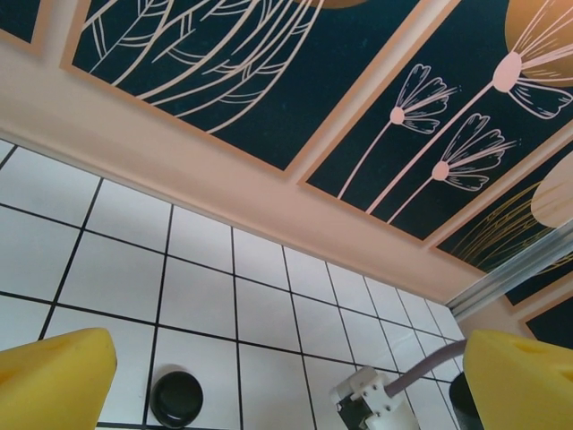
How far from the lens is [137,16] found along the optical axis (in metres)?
0.390

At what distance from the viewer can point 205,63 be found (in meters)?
0.433

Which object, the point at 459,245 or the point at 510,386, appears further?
the point at 459,245

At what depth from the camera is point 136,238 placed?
0.443 metres

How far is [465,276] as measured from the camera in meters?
0.835

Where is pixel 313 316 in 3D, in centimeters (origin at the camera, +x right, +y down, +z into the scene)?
(4.4, 15.2, 54.2)

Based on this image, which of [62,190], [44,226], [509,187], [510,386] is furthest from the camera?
[509,187]

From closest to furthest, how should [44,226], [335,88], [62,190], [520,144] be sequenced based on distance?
[44,226], [62,190], [335,88], [520,144]

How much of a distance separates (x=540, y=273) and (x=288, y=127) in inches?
26.87

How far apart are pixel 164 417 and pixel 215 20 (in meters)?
0.414

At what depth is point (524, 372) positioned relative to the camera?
6.9cm

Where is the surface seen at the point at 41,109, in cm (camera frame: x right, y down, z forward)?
(-30.6, -13.5, 44.1)

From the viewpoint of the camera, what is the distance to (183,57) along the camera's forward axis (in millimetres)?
425

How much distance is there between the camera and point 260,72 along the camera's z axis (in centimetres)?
45.0

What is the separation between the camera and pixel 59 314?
32.9cm

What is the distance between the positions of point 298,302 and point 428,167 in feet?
1.019

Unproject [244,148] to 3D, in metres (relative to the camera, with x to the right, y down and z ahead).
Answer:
(-0.058, -0.101, 0.519)

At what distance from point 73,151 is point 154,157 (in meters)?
0.104

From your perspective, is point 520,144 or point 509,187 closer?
point 520,144

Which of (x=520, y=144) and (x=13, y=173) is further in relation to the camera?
(x=520, y=144)

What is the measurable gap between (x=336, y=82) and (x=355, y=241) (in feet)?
1.061

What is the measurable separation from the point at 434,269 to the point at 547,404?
792mm

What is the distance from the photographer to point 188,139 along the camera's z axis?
49.8cm
